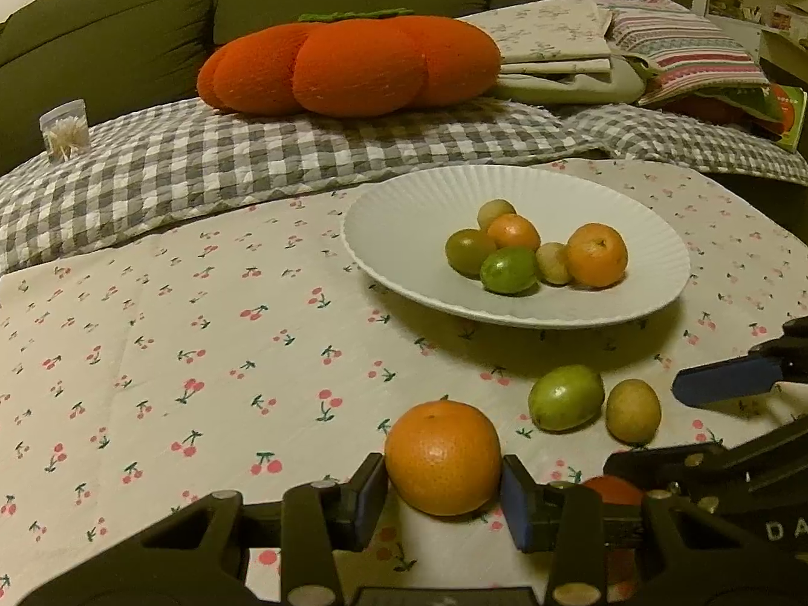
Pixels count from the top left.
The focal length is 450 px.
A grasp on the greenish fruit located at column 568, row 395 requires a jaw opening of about 0.034m.
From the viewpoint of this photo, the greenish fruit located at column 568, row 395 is 0.182m away.
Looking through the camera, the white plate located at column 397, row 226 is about 0.281m away.
